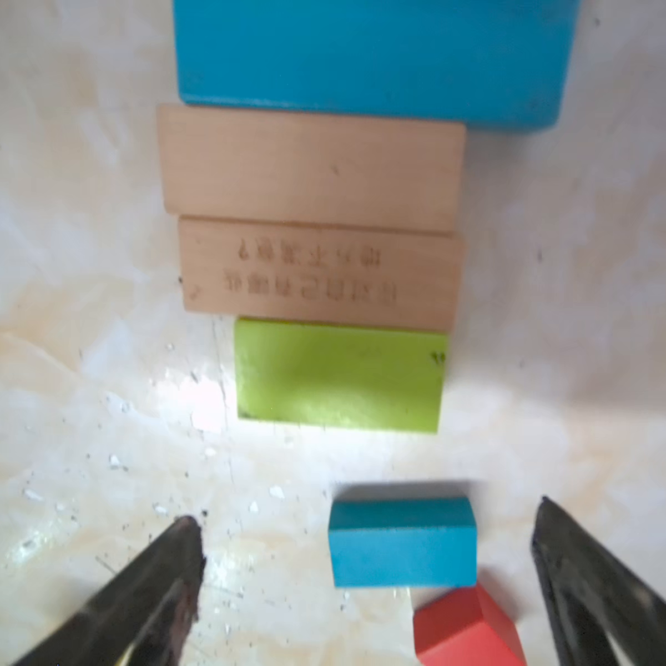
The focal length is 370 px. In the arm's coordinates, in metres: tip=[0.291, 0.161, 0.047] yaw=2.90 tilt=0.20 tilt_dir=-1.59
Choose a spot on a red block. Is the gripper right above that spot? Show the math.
Red block: pixel (467, 631)
Spot straight below the gripper: (377, 448)
Gap right in the image ≈ 0.033 m
Gap up in the image ≈ -0.063 m
Image right, in the arm's axes = (cos(yaw), sin(yaw)) = (cos(2.90), sin(2.90)) = (-0.971, 0.239)
Image up, in the arm's axes = (-sin(yaw), cos(yaw)) = (-0.239, -0.971)
Move = gap right × image right + gap up × image up = 0.033 × (-0.971, 0.239) + (-0.063) × (-0.239, -0.971) = (-0.017, 0.069) m
Goal = tip + move = (0.291, 0.161) + (-0.017, 0.069) = (0.274, 0.230) m
Length of the move = √((-0.017)² + 0.069²) = 0.071 m
Lined up (within 0.02 m)? 0.071 ≥ 0.02, so no
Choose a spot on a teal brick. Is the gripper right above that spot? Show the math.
Teal brick: pixel (402, 541)
Spot straight below the gripper: (377, 448)
Gap right in the image ≈ 0.008 m
Gap up in the image ≈ -0.026 m
Image right, in the arm's axes = (cos(yaw), sin(yaw)) = (cos(2.90), sin(2.90)) = (-0.971, 0.239)
Image up, in the arm's axes = (-sin(yaw), cos(yaw)) = (-0.239, -0.971)
Move = gap right × image right + gap up × image up = 0.008 × (-0.971, 0.239) + (-0.026) × (-0.239, -0.971) = (-0.002, 0.027) m
Goal = tip + move = (0.291, 0.161) + (-0.002, 0.027) = (0.289, 0.188) m
Length of the move = √((-0.002)² + 0.027²) = 0.027 m
Lined up (within 0.02 m)? 0.027 ≥ 0.02, so no
